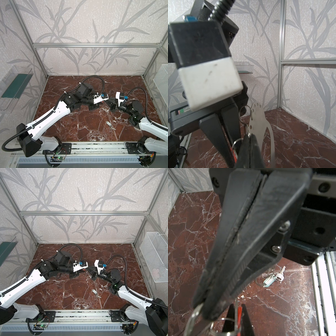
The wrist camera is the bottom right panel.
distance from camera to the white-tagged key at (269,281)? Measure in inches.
14.1 in
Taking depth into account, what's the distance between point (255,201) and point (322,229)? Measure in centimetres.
5.5 cm
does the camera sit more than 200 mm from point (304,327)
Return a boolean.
True
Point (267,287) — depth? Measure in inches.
13.9 in
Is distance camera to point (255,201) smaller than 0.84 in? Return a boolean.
False
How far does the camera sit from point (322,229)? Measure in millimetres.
79 mm
